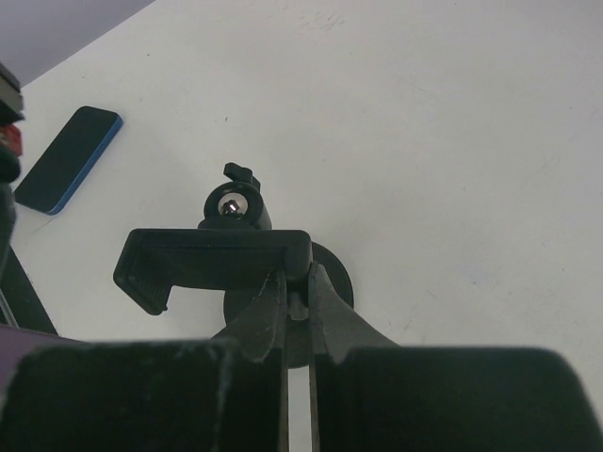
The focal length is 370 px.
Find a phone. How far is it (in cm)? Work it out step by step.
Position in the image: (72, 154)
Edge pixels: (32, 208), (105, 110)
Apparent size = √((105 - 32)² + (208 - 110)²) = 122 px
Actual size ≈ 14.7 cm
Distance from the camera = focal length × actual size / apparent size = 370 × 14.7 / 122 = 44.6 cm
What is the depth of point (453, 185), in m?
0.349
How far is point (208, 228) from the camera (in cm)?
16.1
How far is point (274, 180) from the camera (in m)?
0.383
